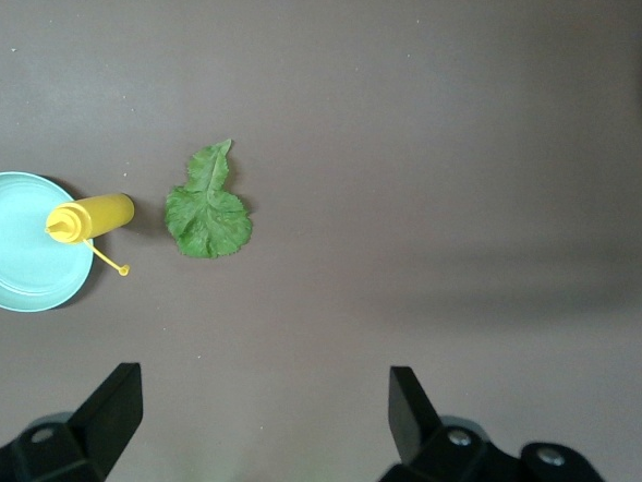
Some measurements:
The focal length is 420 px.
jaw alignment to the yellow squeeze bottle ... Left 22cm, then up 3cm
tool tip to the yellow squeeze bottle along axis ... 30cm
